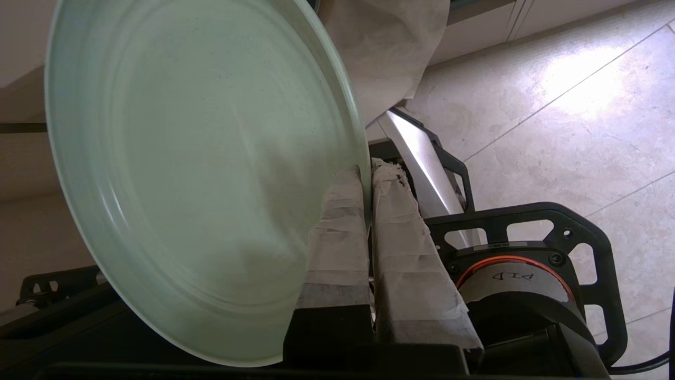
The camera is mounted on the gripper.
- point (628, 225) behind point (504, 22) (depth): 0.196 m.
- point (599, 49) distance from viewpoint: 0.900 m.
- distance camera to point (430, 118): 1.088 m.
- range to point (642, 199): 0.935 m.
